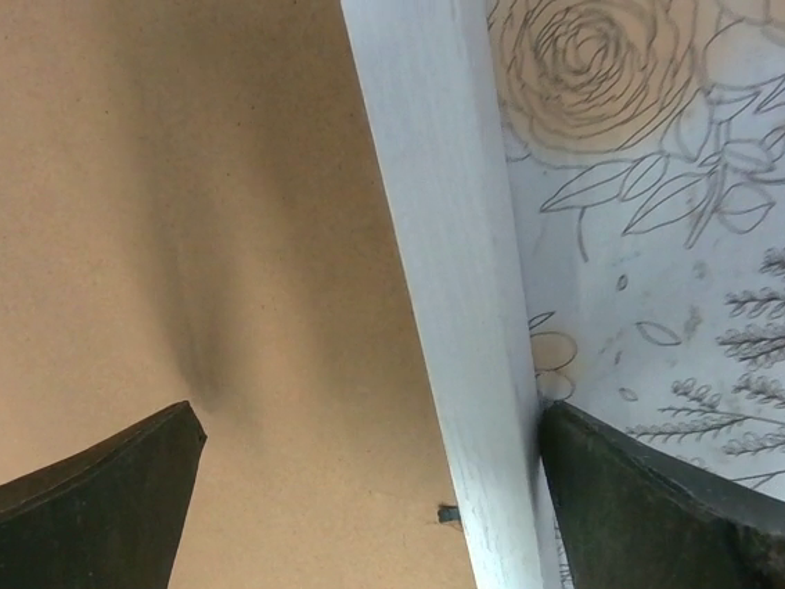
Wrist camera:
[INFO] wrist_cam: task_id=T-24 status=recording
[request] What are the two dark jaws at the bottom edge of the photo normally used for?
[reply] They are used to grip and hold objects.
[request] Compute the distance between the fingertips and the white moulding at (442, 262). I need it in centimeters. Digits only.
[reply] 4.5
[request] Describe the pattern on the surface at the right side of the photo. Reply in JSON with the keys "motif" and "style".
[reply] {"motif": "flowers and leaves", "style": "thin line drawing"}
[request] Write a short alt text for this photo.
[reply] Gripper over a white strip and floral drawing
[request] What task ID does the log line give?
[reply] The task ID in the log line is T-24.
